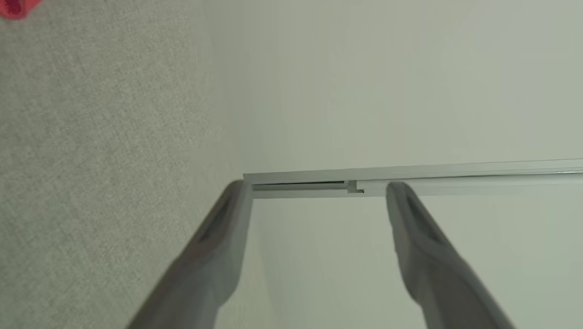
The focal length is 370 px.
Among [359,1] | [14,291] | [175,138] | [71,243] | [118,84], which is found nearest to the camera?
[14,291]

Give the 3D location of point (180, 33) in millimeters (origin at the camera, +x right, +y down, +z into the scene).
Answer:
(-89, -107, 304)

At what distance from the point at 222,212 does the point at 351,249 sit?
78.8 centimetres

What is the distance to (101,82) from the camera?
206 millimetres

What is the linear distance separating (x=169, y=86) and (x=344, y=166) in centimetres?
52.1

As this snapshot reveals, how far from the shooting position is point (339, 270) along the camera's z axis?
34.40 inches

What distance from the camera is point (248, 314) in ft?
1.312

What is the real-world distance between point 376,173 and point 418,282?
688mm

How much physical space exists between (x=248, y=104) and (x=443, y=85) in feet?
1.226

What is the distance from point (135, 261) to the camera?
223 mm

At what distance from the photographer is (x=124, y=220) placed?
216 mm

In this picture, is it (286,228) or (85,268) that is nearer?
(85,268)

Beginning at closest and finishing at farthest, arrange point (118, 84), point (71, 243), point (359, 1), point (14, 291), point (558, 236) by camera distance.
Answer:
point (14, 291), point (71, 243), point (118, 84), point (359, 1), point (558, 236)

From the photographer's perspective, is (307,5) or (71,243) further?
(307,5)

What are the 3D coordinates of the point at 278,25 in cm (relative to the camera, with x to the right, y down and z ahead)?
(-2.3, -24.6, 65.0)

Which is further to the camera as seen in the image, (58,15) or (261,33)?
(261,33)

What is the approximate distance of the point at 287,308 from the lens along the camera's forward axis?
0.952m

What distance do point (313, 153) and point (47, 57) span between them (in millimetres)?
599

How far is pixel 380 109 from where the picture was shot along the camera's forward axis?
0.684 metres

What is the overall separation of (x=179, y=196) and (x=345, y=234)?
0.602 metres

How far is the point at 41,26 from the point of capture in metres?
0.170

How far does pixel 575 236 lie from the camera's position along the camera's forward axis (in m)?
0.703

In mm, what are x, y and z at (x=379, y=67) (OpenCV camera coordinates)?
(161, -177, 649)
